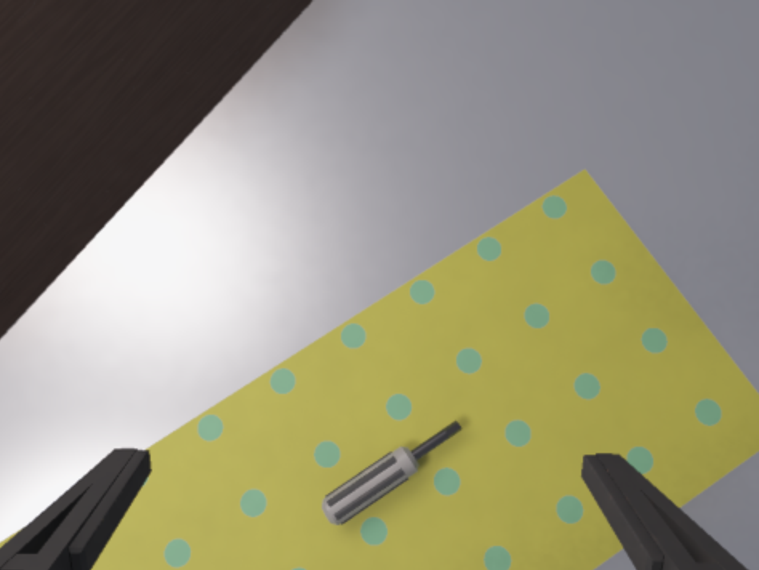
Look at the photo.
[request] Along the gripper's pointing direction, would the screwdriver lie beyond a 12 cm advance?
[reply] Yes.
[request] How far am I from the point at column 26, row 341, measured at the fingertips, in cm? A rough figure will do. Use a full sentence.
[reply] The distance from the fingertips to the point at column 26, row 341 is 38 cm.
[request] Is the point at column 306, row 141 less than 19 cm from where the fingers end?
[reply] No.
[request] alignment move for the screwdriver, in cm? A rough figure will do. Use a full sentence.
[reply] To face the screwdriver head-on, the hand should translate 1 cm right and 16 cm down.
